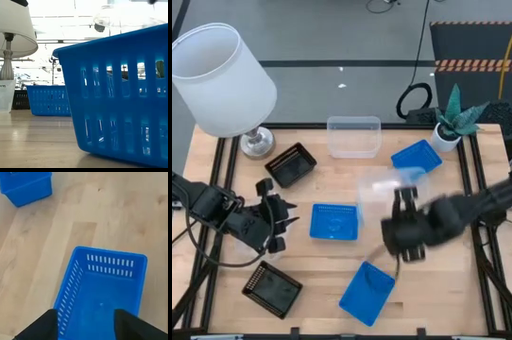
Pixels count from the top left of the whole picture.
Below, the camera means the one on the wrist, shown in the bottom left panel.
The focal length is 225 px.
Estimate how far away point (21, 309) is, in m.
0.391
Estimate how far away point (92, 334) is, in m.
0.342
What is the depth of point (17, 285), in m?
0.415
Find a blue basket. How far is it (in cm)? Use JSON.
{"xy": [102, 296], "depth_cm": 36.7}
